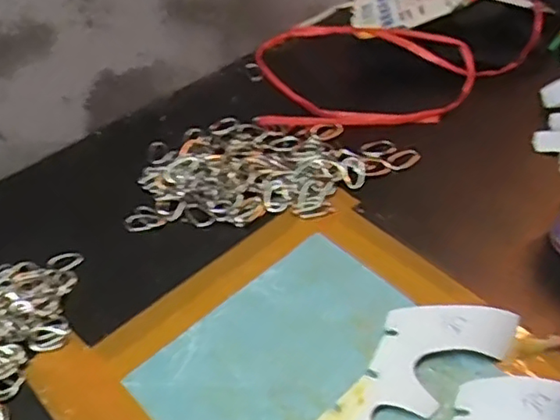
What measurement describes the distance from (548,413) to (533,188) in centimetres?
25.6

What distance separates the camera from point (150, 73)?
713mm

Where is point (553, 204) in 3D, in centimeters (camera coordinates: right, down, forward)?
(25.8, -0.5, 55.8)

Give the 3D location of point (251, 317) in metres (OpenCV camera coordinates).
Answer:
(-0.023, 0.087, 0.481)

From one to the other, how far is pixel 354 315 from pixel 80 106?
15.48 inches

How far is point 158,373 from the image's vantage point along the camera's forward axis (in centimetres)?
45.3

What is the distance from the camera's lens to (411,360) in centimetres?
43.3

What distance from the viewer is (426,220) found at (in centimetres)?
55.1

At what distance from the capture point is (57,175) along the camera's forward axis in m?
0.671

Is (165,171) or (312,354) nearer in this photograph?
(312,354)

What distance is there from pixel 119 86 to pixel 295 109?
201 mm

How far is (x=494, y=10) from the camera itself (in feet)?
2.455

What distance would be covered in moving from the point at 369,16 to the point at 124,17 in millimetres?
342

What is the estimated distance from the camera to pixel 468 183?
581mm

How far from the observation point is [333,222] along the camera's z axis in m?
0.547

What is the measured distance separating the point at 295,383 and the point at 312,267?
0.109 m

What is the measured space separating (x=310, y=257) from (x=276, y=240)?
3.9 cm

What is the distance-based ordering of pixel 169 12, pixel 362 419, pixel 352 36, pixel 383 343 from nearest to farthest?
1. pixel 362 419
2. pixel 383 343
3. pixel 169 12
4. pixel 352 36

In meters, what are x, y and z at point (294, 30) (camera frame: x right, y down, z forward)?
(0.019, -0.237, 0.802)

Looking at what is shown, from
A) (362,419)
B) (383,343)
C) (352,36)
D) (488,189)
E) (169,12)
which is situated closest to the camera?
(362,419)

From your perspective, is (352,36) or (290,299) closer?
(290,299)

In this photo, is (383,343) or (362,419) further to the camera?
(383,343)

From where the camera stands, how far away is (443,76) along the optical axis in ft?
2.280
